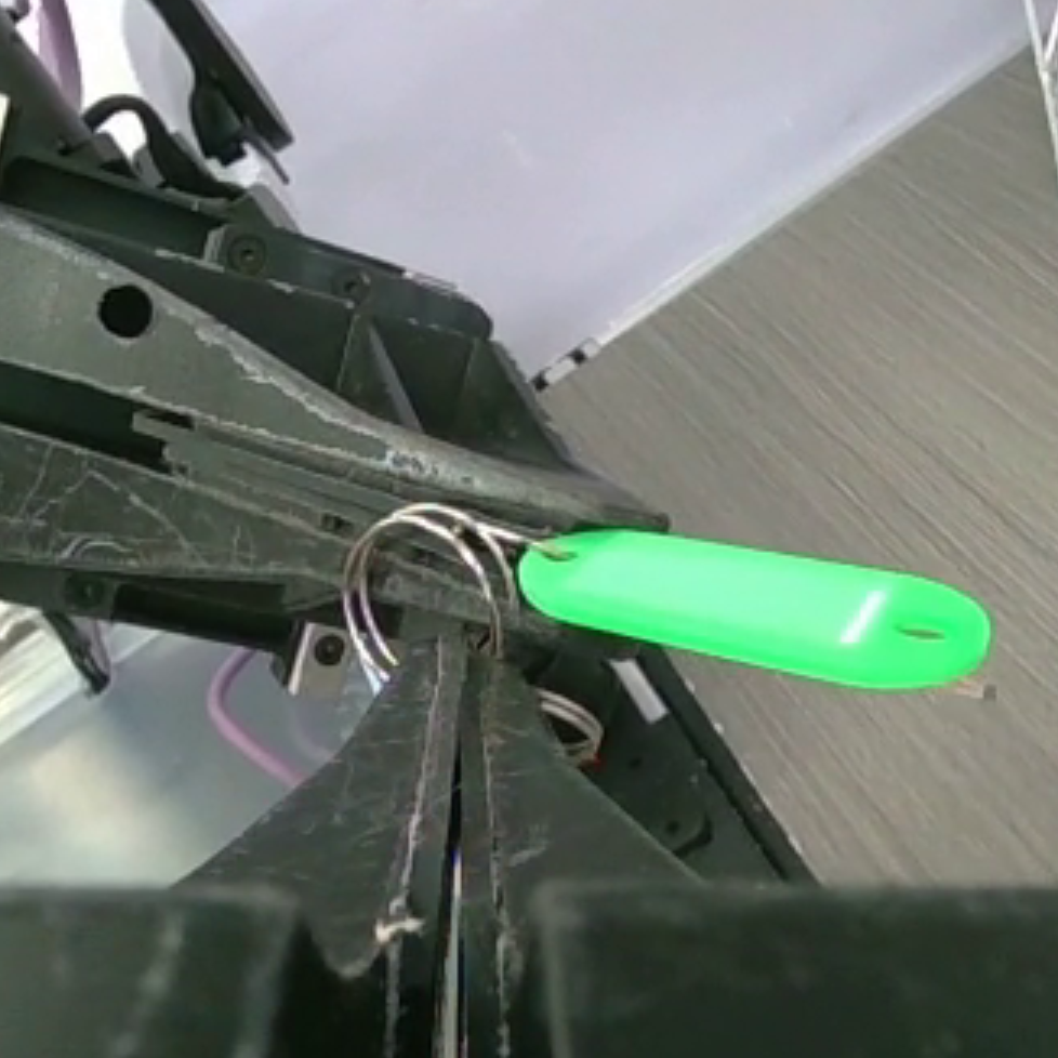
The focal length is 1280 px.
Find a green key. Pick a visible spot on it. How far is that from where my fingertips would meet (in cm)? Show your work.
Where the fingertips would meet: pixel (458, 691), depth ≈ 14.9 cm
Green key: pixel (861, 627), depth ≈ 12.3 cm
Forward = object depth − fingertip depth = 12.3 − 14.9 = -2.6 cm
Right of the fingertips ≈ 4.0 cm
Down from the fingertips ≈ -0.9 cm
Distance = √(forward² + right² + down²) = √((-2.6)² + 4.0² + (-0.9)²) = 4.9 cm
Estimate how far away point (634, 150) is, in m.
0.805
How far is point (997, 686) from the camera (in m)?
0.522
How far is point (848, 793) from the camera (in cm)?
52.5
